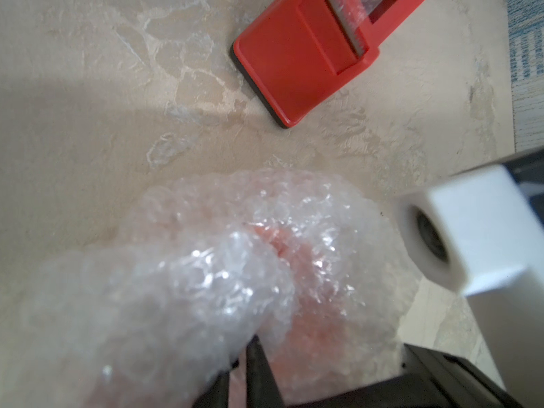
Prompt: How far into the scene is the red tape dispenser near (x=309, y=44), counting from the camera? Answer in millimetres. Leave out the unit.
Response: 114

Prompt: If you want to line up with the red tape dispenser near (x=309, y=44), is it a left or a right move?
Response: right

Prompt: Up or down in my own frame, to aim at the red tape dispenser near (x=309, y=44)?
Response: up

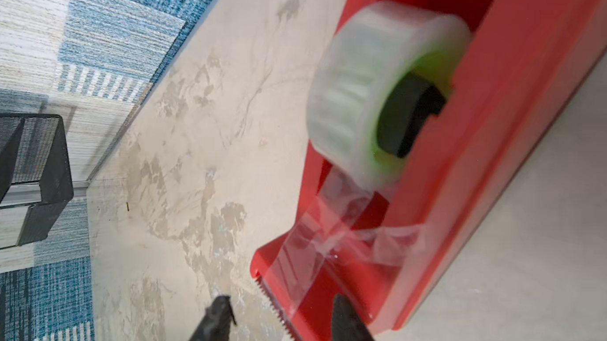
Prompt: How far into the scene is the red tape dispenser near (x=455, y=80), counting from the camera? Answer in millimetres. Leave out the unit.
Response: 75

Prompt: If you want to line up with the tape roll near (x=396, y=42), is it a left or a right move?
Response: right

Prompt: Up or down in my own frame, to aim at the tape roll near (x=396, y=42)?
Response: up

